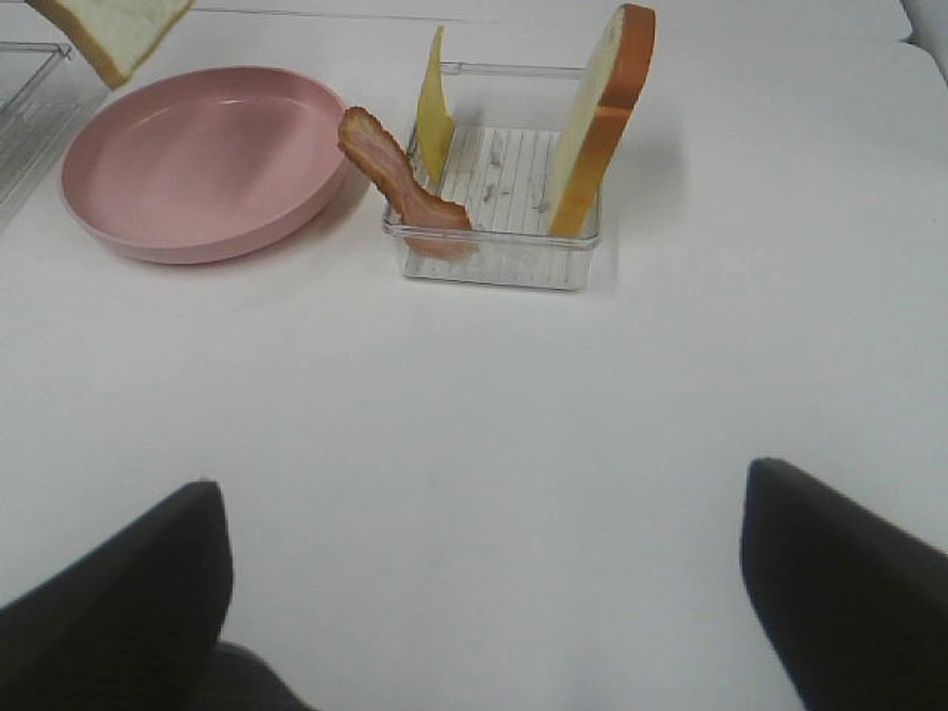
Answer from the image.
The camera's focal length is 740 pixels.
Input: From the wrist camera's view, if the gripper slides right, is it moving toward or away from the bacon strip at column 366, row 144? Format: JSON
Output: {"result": "away from"}
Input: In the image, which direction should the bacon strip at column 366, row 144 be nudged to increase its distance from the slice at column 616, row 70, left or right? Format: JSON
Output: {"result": "left"}
